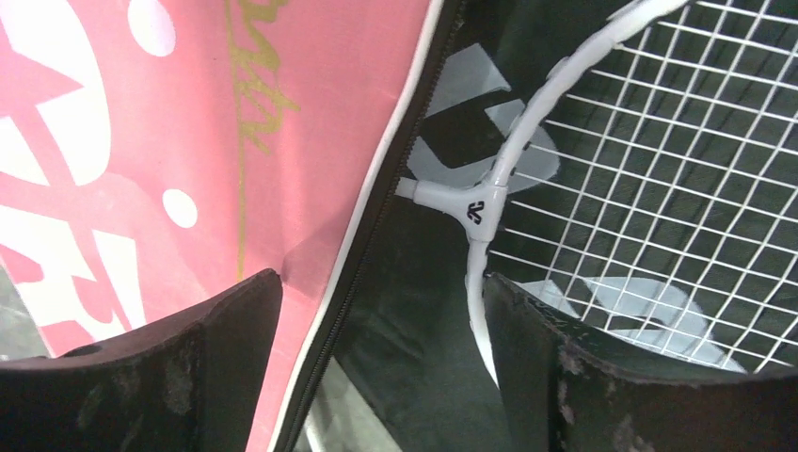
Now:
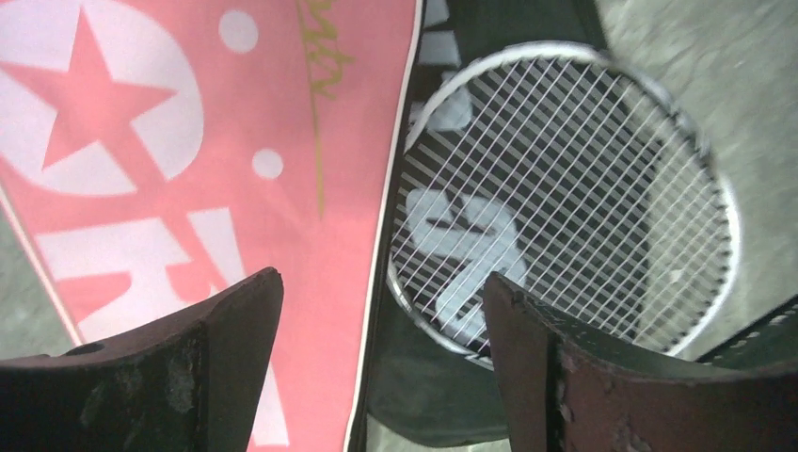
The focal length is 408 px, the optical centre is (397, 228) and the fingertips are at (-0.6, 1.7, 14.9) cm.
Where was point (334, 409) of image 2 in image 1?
out of view
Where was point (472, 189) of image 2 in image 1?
[599, 269]
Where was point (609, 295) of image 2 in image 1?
out of view
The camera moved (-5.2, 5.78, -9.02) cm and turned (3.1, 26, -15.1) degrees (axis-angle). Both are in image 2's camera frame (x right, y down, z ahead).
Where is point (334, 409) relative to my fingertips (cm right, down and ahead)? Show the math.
Same point in image 1: out of view, so can't triangulate
Depth by eye: about 26.2 cm
Right of the camera = (x - centre x) * depth / focal length = (334 - 397) * 26.2 / 408 = -4.0 cm
Down from the camera = (y - centre y) * depth / focal length = (409 - 228) * 26.2 / 408 = 11.6 cm
Offset = (right, down, depth) - fingertips = (-4.0, 11.6, 26.2) - (-0.6, 1.7, 14.9) = (-3.4, 9.9, 11.3) cm
Would the fingertips close on that exact spot? no
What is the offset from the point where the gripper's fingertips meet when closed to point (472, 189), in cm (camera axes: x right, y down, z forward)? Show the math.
Same point in image 1: (599, 269)
Lens distortion: small
Corrected for the turn = (599, 269) rotated by (-3.1, -26, 15.1) degrees = (384, 310)
Shift in y = 310 - 189 = 121 px
Pixels from centre = 310 - 228 = 82 px
Depth = (focal length * move down - pixels from centre * move ahead) / shift = (408 * 5.78 - 82 * (-9.02)) / 121 = (2358.24 - (-739.64)) / 121 = 3097.88 / 121 = 25.6 cm
Right of the camera = (x - centre x) * depth / focal length = (472 - 397) * 25.6 / 408 = 4.7 cm
Down from the camera = (y - centre y) * depth / focal length = (189 - 228) * 25.6 / 408 = -2.4 cm
Offset = (right, down, depth) - fingertips = (4.7, -2.4, 25.6) - (-0.6, 1.7, 14.9) = (5.3, -4.1, 10.7) cm
Would the fingertips close on that exact spot? no
